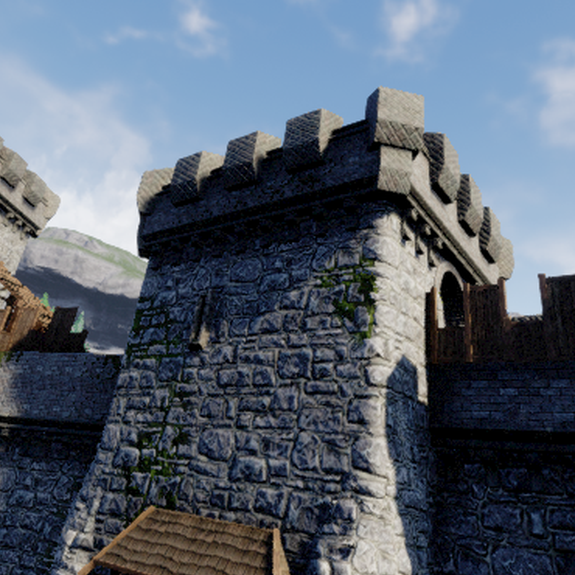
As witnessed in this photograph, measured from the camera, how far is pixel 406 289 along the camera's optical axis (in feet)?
43.9

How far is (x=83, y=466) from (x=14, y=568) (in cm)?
373

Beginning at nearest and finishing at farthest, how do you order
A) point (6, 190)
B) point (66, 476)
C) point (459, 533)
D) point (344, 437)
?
point (344, 437)
point (459, 533)
point (66, 476)
point (6, 190)

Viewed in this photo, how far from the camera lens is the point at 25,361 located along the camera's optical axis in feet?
70.5

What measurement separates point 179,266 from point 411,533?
10.8 m

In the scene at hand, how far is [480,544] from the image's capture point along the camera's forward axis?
487 inches

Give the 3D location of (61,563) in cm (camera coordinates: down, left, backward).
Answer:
(764, 632, -1525)

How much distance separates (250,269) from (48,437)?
36.3 ft

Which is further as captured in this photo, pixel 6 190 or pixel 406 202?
pixel 6 190

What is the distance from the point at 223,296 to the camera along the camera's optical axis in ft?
51.5

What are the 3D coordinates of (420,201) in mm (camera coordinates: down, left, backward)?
(-2502, -3821, -13884)

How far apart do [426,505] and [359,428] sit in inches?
97.4

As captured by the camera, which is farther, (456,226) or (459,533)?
(456,226)

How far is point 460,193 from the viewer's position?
16860 mm

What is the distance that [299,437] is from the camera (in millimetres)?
12402

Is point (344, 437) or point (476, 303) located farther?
point (476, 303)

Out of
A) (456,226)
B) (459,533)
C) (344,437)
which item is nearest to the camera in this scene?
(344,437)

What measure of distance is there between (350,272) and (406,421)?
152 inches

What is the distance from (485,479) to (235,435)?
630 centimetres

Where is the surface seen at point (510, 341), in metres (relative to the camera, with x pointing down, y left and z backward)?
(1.30, -5.66, -12.61)

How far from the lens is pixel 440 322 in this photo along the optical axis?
48.1 ft

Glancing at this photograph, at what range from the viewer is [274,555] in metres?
11.3

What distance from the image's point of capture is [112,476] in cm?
1572
